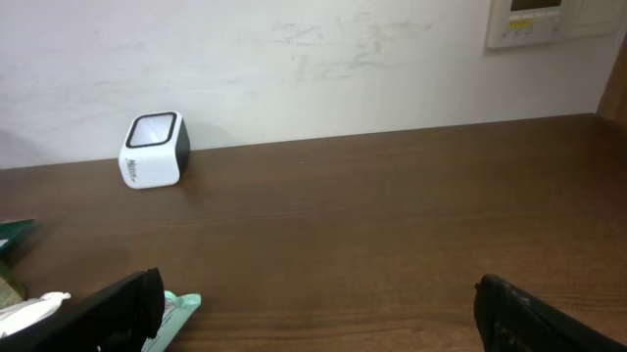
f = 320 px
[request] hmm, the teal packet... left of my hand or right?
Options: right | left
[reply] left
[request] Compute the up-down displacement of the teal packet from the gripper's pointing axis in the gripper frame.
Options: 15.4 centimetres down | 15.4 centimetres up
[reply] 15.4 centimetres down
